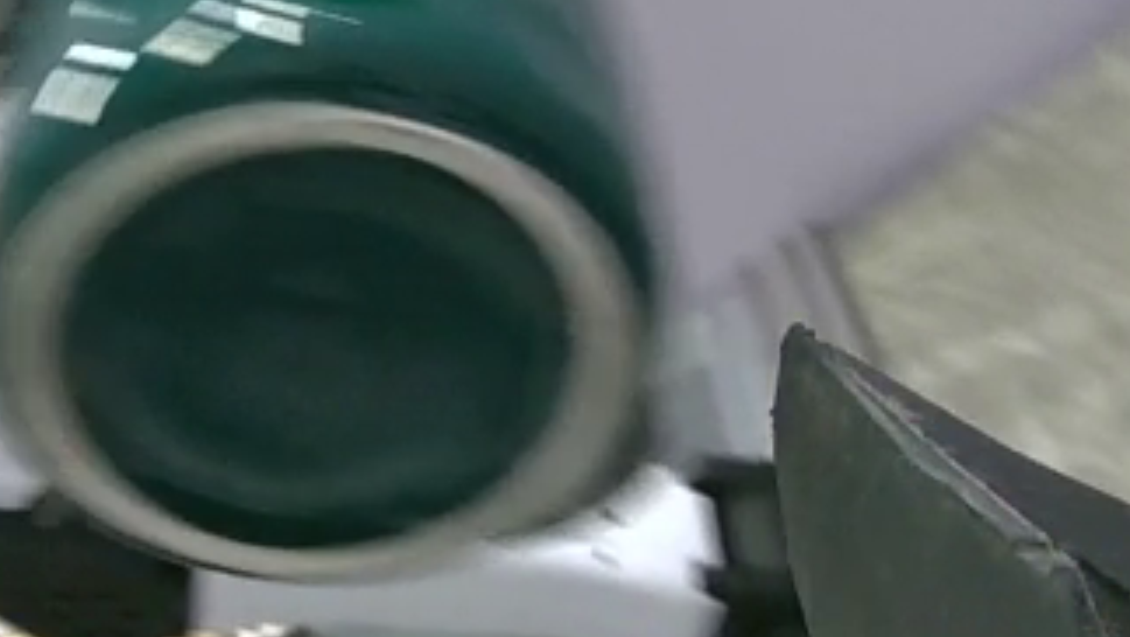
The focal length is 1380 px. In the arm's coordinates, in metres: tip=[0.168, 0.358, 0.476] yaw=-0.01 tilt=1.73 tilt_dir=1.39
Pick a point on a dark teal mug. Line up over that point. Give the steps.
Dark teal mug: at (330, 166)
Going straight down, the gripper lands at: (374, 364)
Gap right in the picture ≈ 0.015 m, after correcting for the viewing angle (in raw pixels, the point is left of the landing spot)
Gap up in the picture ≈ 0.003 m
Picture right, in the arm's axes = (cos(yaw), sin(yaw)) = (cos(-0.01), sin(-0.01)) = (1.000, -0.010)
Picture up, in the arm's axes = (-sin(yaw), cos(yaw)) = (0.010, 1.000)
Move = gap right × picture right + gap up × picture up = 0.015 × (1.000, -0.010) + 0.003 × (0.010, 1.000) = (0.015, 0.003) m
New position = tip + move = (0.168, 0.358) + (0.015, 0.003) = (0.183, 0.361) m
Length of the move = √(0.015² + 0.003²) = 0.015 m
Lined up already (within 0.02 m)? 0.015 < 0.02, so yes
